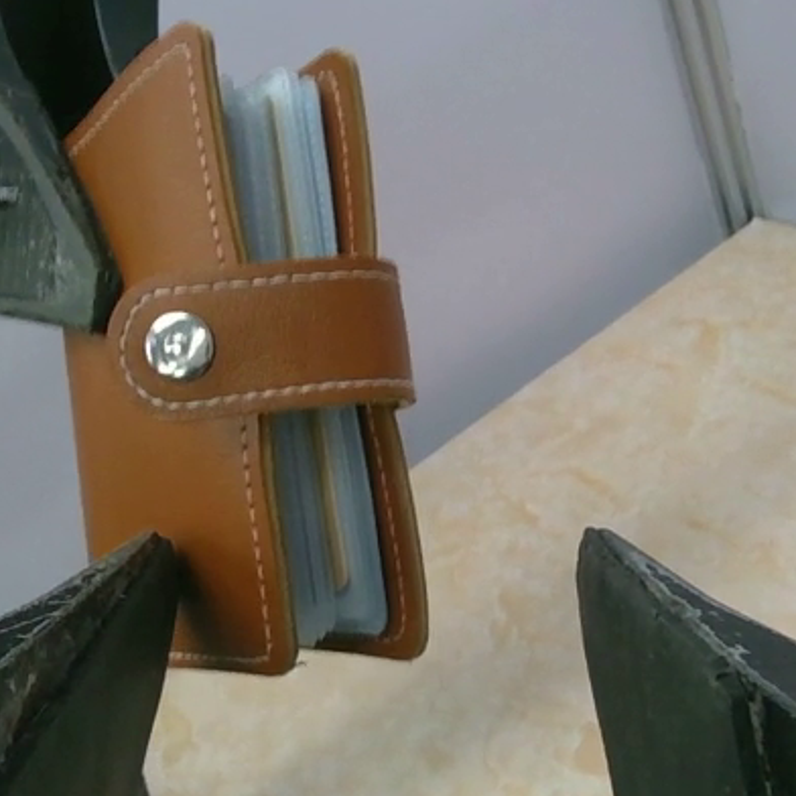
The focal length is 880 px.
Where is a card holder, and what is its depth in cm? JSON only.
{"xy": [279, 340], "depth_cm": 13.3}
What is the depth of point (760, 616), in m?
0.495
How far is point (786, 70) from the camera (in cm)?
72.5
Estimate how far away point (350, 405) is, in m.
0.144
